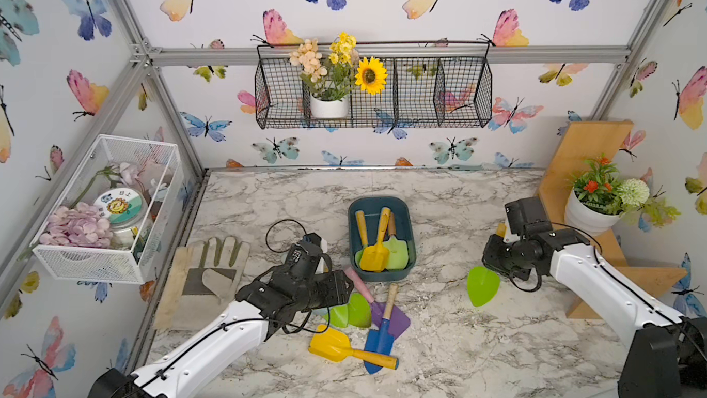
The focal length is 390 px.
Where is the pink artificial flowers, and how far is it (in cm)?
(95, 232), 61.2 cm
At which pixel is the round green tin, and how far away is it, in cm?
(122, 207), 66.7 cm
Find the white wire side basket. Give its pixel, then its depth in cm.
(113, 217), 65.4 cm
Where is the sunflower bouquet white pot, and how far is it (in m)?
(329, 72), 0.879 m
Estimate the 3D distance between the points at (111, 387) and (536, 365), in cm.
80.2
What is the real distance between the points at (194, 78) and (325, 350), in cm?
76.5
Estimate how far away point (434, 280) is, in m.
0.99
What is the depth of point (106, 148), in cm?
76.6
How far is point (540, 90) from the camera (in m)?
1.04
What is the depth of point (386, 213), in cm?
107.6
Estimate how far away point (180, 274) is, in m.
0.99
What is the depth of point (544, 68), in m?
1.01
